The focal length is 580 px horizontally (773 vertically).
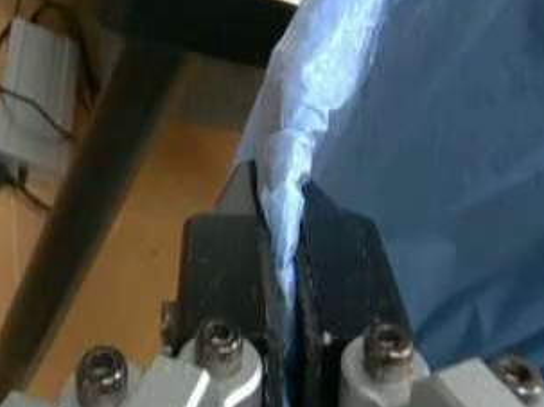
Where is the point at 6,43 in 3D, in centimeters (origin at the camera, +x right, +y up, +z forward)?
(-52.4, 23.6, 109.6)

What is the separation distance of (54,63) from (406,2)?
1.045 metres

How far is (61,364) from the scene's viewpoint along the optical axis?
0.898 metres

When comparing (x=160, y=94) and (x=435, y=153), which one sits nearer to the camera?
(x=435, y=153)

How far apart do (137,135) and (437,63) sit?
24.5 cm

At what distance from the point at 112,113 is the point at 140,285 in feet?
2.272

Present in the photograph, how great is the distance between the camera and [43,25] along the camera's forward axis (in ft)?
3.819

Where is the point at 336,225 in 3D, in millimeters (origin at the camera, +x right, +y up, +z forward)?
(12, -3, 117)

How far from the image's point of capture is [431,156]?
211 mm

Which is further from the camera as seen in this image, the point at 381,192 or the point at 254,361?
the point at 381,192

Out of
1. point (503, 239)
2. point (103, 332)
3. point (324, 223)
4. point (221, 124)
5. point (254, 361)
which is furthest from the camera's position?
point (221, 124)

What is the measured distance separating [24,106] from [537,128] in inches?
38.18

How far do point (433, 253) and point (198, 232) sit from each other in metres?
0.140

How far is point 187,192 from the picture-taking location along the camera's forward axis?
3.926ft

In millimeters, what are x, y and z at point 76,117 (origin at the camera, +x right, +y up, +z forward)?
(-387, 127, 1113)

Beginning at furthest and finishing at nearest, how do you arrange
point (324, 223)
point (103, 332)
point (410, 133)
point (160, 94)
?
point (103, 332) > point (160, 94) > point (410, 133) > point (324, 223)

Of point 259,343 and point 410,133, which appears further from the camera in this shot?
point 410,133

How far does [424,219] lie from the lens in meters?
0.222

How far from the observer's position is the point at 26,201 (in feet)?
3.225

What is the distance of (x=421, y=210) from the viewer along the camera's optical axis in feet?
0.722

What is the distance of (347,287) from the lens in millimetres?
104

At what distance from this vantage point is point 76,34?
119.8 centimetres

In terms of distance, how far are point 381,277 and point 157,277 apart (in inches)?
39.14
